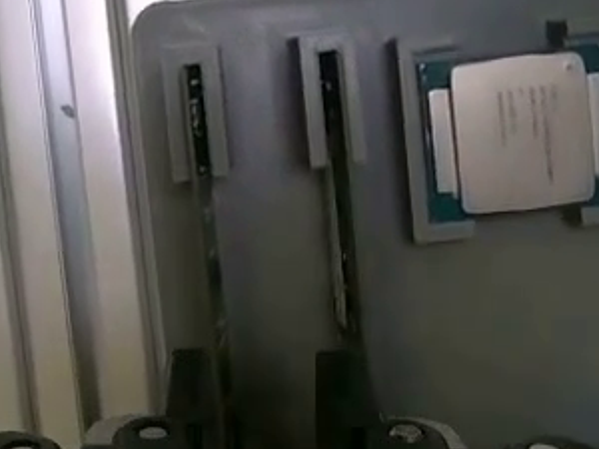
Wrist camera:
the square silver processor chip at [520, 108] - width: 4 centimetres
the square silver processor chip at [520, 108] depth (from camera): 21 centimetres
